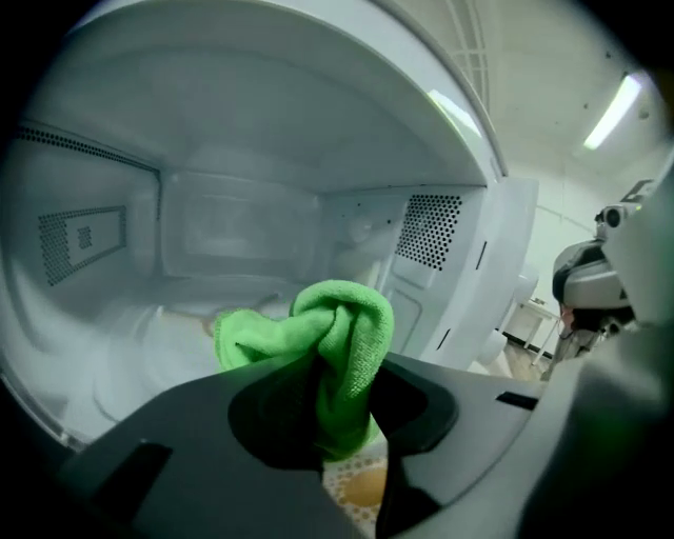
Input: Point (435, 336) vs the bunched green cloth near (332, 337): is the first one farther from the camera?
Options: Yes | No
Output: Yes
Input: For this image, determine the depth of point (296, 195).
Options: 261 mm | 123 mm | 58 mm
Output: 261 mm
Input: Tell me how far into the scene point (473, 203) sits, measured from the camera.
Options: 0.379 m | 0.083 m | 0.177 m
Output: 0.083 m
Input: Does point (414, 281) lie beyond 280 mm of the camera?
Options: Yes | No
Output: No
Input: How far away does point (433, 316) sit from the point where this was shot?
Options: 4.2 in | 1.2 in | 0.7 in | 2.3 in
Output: 4.2 in
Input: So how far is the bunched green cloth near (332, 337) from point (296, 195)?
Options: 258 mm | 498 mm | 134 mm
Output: 258 mm
